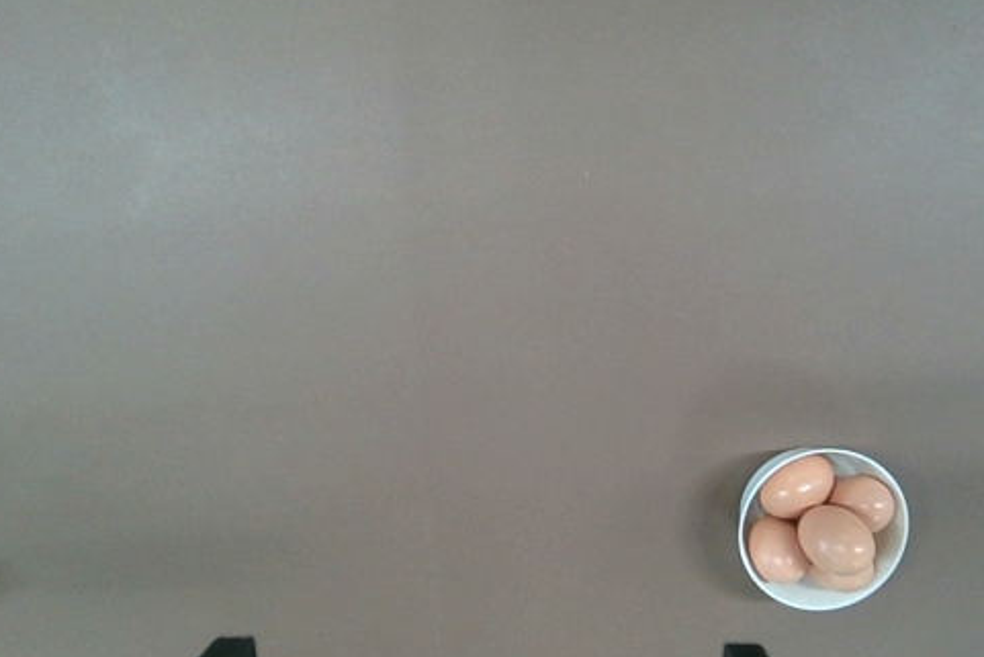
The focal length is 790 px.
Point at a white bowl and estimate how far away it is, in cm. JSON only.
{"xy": [800, 594], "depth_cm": 55.3}
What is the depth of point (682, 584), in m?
0.598
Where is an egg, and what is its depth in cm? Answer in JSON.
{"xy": [800, 486], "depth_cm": 54.2}
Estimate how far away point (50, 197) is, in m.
0.547
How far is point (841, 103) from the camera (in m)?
0.535
